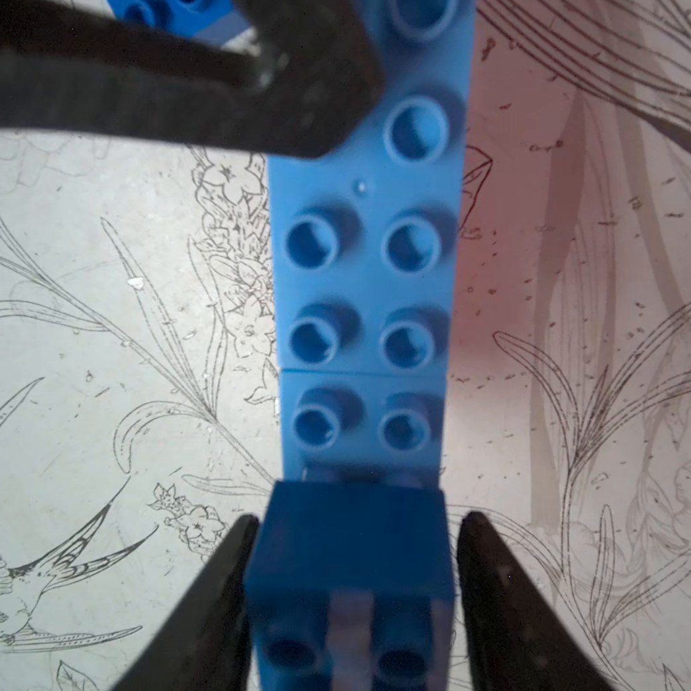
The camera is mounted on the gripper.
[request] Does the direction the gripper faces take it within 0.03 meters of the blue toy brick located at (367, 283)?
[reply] No
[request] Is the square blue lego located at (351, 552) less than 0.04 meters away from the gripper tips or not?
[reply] Yes
